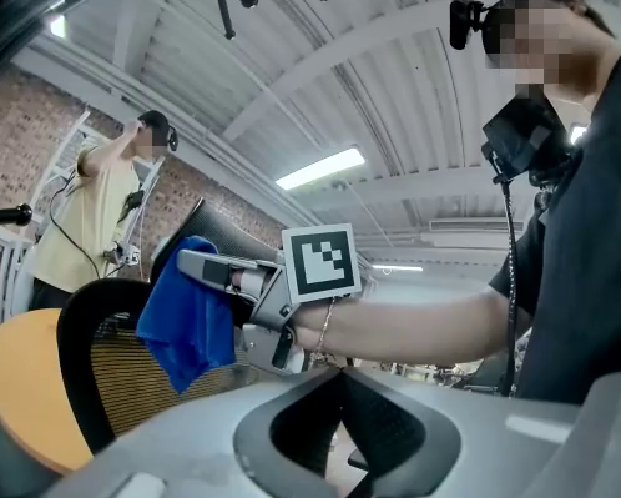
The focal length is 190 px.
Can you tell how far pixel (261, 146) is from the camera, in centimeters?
Around 256.8 centimeters.

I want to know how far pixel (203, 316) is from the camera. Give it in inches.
Around 7.2 inches.

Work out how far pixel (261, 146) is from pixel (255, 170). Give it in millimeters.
Around 356 millimeters.

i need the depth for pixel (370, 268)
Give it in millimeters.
Around 4579 millimeters.

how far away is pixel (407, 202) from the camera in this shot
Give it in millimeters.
Around 2603 millimeters.

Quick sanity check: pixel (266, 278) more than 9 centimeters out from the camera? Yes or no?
Yes.

